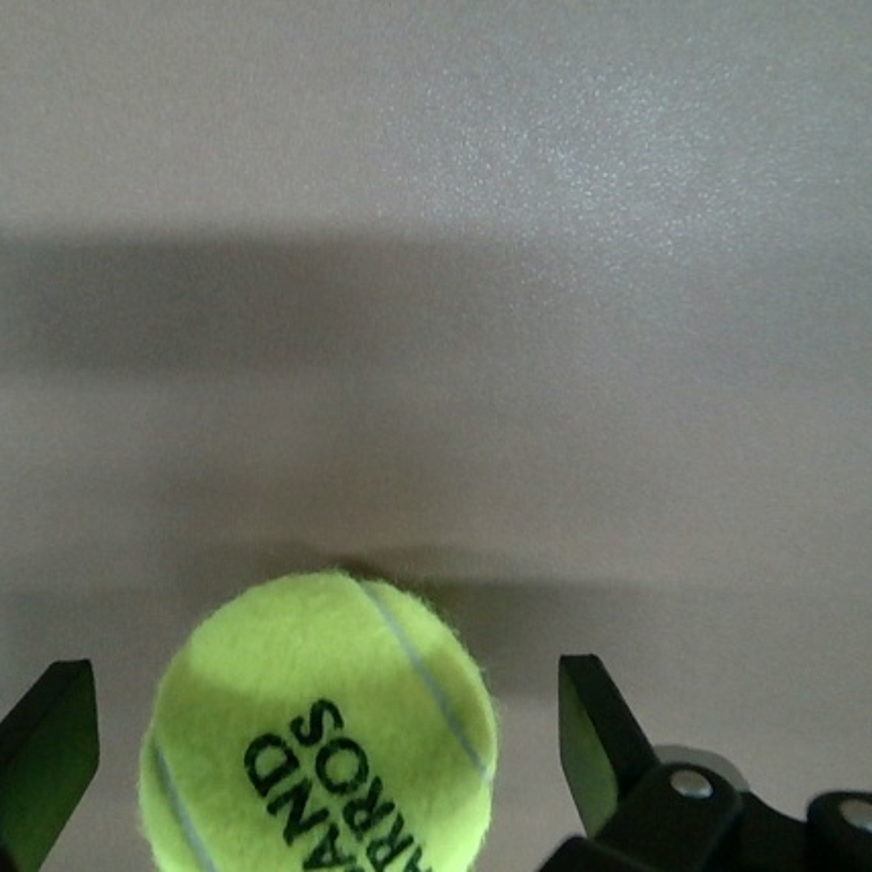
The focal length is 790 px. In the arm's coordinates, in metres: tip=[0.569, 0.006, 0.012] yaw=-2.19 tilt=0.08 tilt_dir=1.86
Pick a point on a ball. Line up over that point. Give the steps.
Ball: pixel (318, 726)
Where the gripper would land: (328, 673)
Error right in the picture ≈ 0.002 m
Error up in the picture ≈ 0.010 m (as if seen from straight overhead; perspective puts the point's pixel below the landing spot)
Picture right, in the arm's axes = (cos(yaw), sin(yaw)) = (cos(-2.19), sin(-2.19)) = (-0.580, -0.814)
Picture up, in the arm's axes = (-sin(yaw), cos(yaw)) = (0.814, -0.580)
Move = error right × picture right + error up × picture up = 0.002 × (-0.580, -0.814) + 0.010 × (0.814, -0.580) = (0.007, -0.007) m
Goal = tip + move = (0.569, 0.006) + (0.007, -0.007) = (0.576, -0.001) m
Distance to move = √(0.007² + (-0.007)²) = 0.010 m
Lined up before moving (within 0.02 m)? 0.010 < 0.02, so yes
